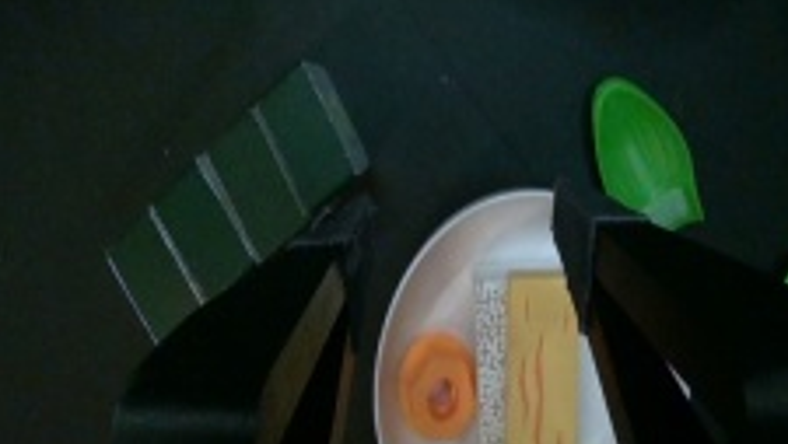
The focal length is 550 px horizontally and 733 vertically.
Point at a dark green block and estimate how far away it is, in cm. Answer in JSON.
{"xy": [145, 270], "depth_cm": 19.7}
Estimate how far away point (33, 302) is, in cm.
25.2
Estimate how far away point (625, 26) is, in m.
0.24
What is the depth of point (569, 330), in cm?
20.7
